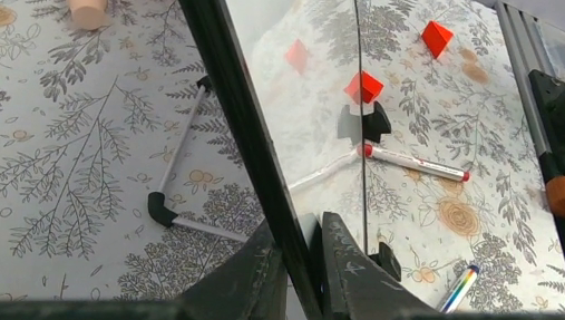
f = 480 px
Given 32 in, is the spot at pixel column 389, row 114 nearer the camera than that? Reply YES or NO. YES.
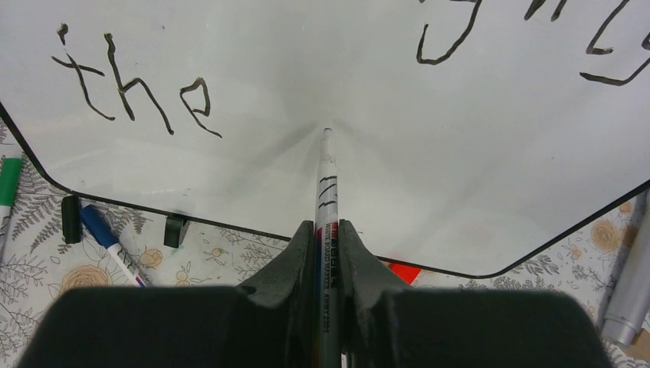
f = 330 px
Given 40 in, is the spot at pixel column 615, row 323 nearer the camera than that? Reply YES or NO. YES.
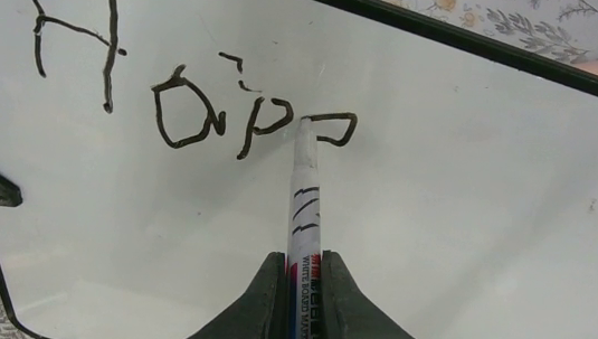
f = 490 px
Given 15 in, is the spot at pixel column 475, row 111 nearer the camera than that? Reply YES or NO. YES.
